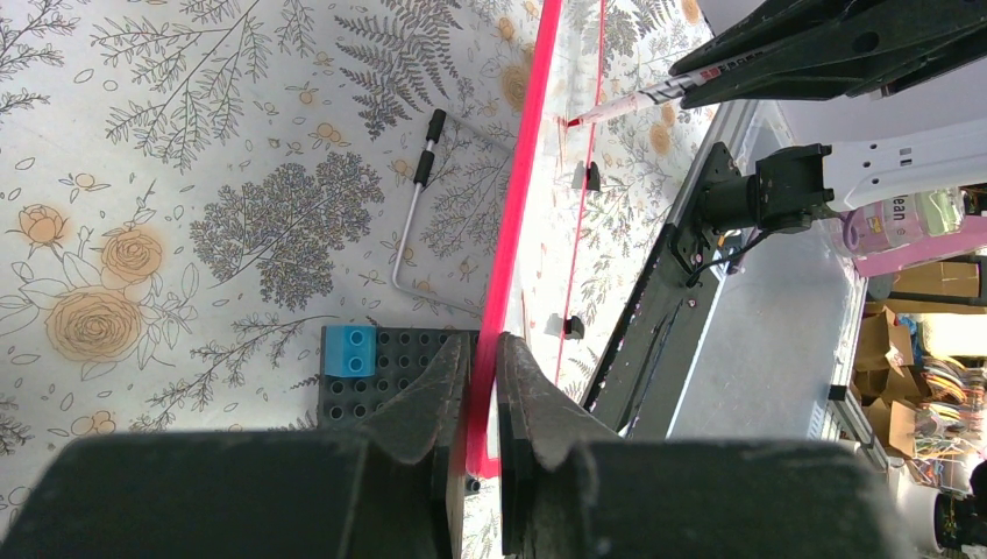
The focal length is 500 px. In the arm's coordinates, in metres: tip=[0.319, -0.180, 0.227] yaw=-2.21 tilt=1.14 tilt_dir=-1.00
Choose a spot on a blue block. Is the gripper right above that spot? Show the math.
Blue block: pixel (347, 342)
Where the gripper would land: (289, 352)
Error right in the picture ≈ 0.027 m
Error up in the picture ≈ 0.007 m
Picture right, in the arm's axes = (cos(yaw), sin(yaw)) = (cos(-2.21), sin(-2.21)) = (-0.597, -0.803)
Picture up, in the arm's axes = (-sin(yaw), cos(yaw)) = (0.803, -0.597)
Move = error right × picture right + error up × picture up = 0.027 × (-0.597, -0.803) + 0.007 × (0.803, -0.597) = (-0.010, -0.026) m
Target = tip + move = (0.319, -0.180) + (-0.010, -0.026) = (0.309, -0.206) m
Distance to move = √((-0.010)² + (-0.026)²) = 0.028 m
Lined up (within 0.02 m)? 0.028 ≥ 0.02, so no
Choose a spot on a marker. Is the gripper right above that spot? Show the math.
Marker: pixel (673, 87)
Where the gripper would land: (289, 352)
Error right in the picture ≈ 0.115 m
Error up in the picture ≈ 0.127 m
Picture right, in the arm's axes = (cos(yaw), sin(yaw)) = (cos(-2.21), sin(-2.21)) = (-0.597, -0.803)
Picture up, in the arm's axes = (-sin(yaw), cos(yaw)) = (0.803, -0.597)
Move = error right × picture right + error up × picture up = 0.115 × (-0.597, -0.803) + 0.127 × (0.803, -0.597) = (0.033, -0.168) m
Target = tip + move = (0.319, -0.180) + (0.033, -0.168) = (0.352, -0.348) m
Distance to move = √(0.033² + (-0.168)²) = 0.171 m
Lined up (within 0.02 m)? 0.171 ≥ 0.02, so no
